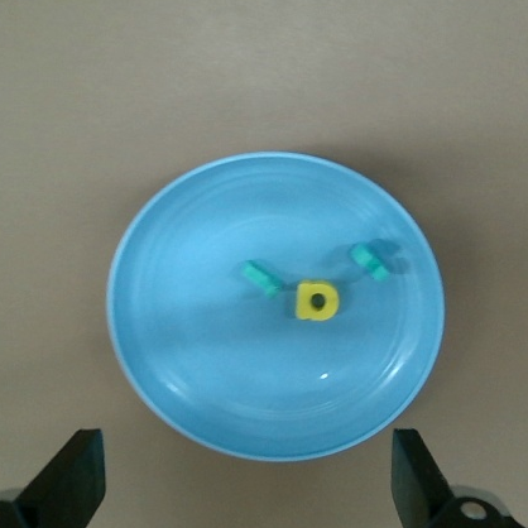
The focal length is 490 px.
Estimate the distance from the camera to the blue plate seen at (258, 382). About 0.321 metres.
